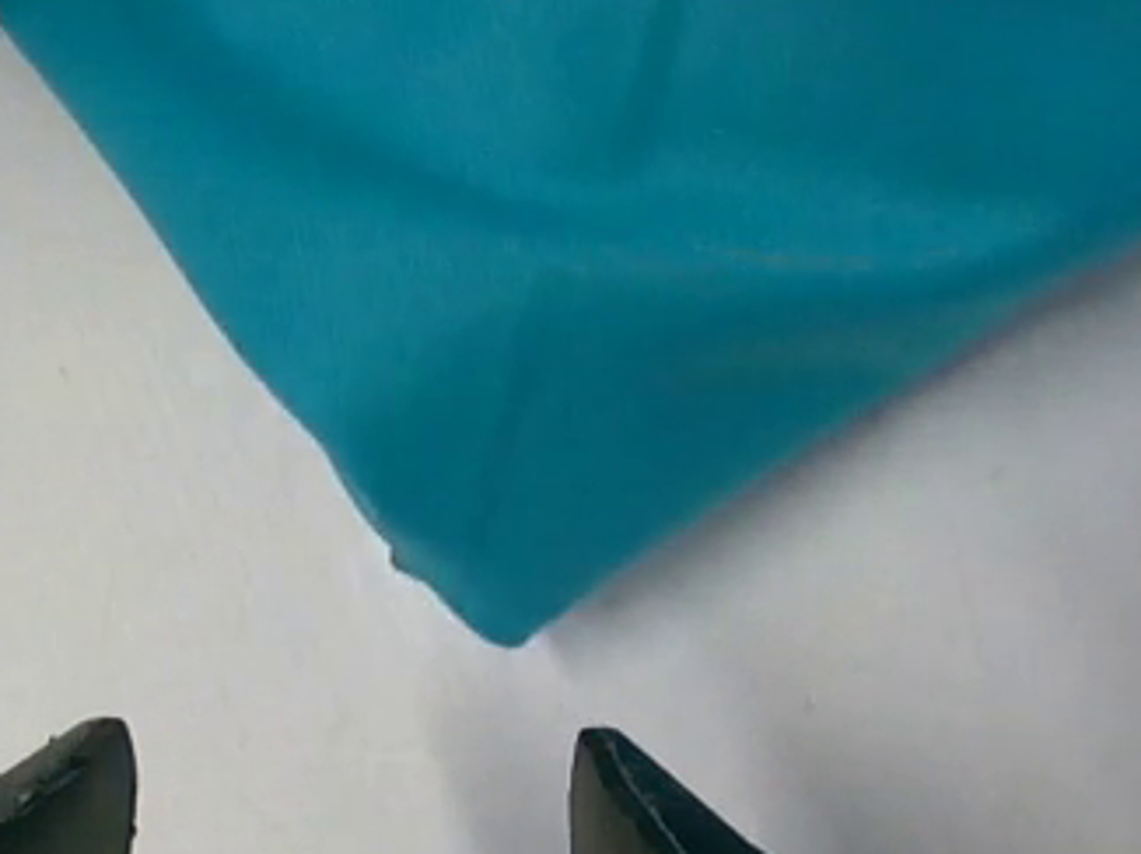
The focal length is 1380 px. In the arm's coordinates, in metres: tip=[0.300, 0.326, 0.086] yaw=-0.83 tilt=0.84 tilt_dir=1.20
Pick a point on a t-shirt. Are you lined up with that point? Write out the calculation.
T-shirt: at (715, 103)
Where the gripper would land, going straight down: (558, 658)
Gap right in the image ≈ 0.029 m
Gap up in the image ≈ 0.075 m
Image right, in the arm's axes = (cos(yaw), sin(yaw)) = (cos(-0.83), sin(-0.83)) = (0.675, -0.738)
Image up, in the arm's axes = (-sin(yaw), cos(yaw)) = (0.738, 0.675)
Move = gap right · image right + gap up · image up = 0.029 · (0.675, -0.738) + 0.075 · (0.738, 0.675) = (0.075, 0.029) m
Goal = tip + move = (0.300, 0.326) + (0.075, 0.029) = (0.375, 0.355) m
Length of the move = √(0.075² + 0.029²) = 0.080 m
Lined up (within 0.02 m)? 0.080 ≥ 0.02, so no
